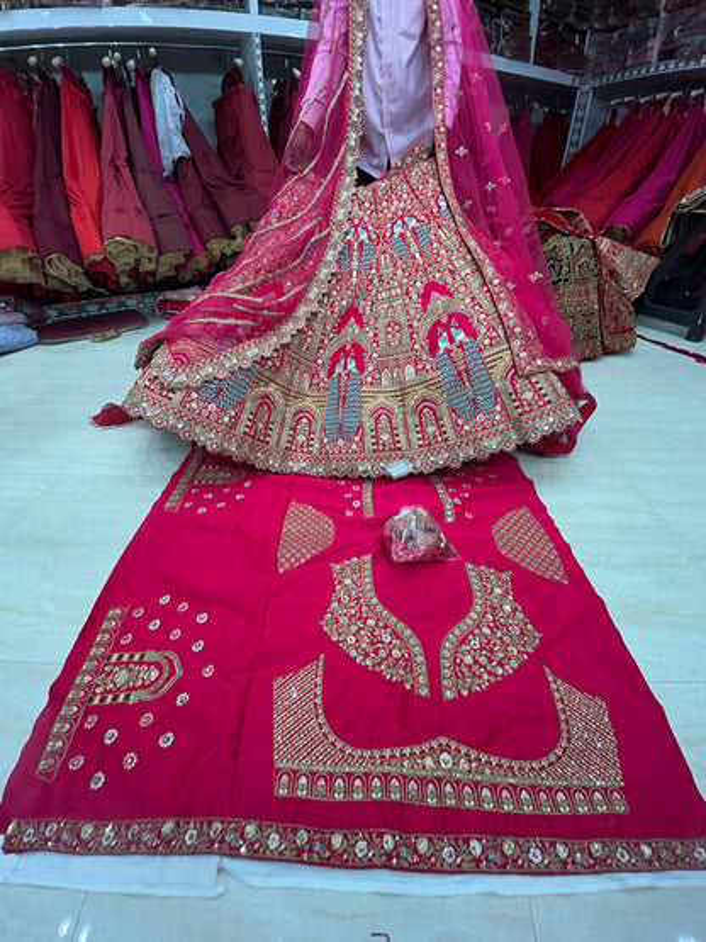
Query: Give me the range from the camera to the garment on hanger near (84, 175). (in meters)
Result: 2.86 m
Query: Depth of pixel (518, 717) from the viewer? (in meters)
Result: 1.18 m
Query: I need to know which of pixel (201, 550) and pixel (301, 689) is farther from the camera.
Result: pixel (201, 550)
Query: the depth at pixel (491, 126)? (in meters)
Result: 1.87 m
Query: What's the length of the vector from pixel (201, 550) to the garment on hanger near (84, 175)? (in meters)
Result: 2.21 m
